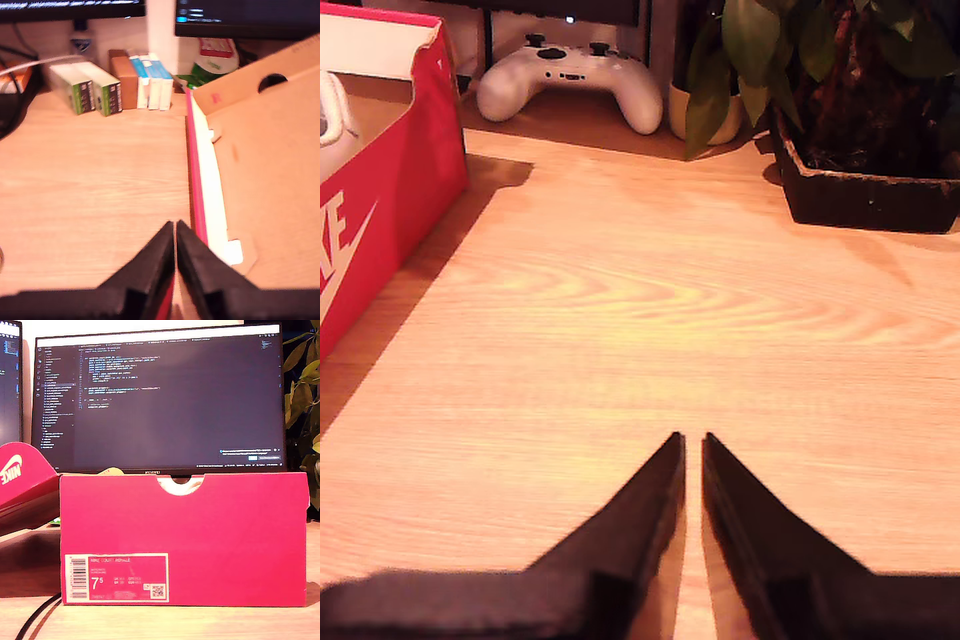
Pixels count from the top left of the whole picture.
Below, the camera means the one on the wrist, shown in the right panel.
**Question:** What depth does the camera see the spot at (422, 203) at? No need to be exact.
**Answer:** The camera is 15 inches from the spot at (422, 203).

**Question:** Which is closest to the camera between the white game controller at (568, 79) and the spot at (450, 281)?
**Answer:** The spot at (450, 281) sits closer.

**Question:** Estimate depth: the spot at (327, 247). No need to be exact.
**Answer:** I'd say 12 inches.

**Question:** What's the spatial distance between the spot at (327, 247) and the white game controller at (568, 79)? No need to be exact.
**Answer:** My estimate is 12 inches.

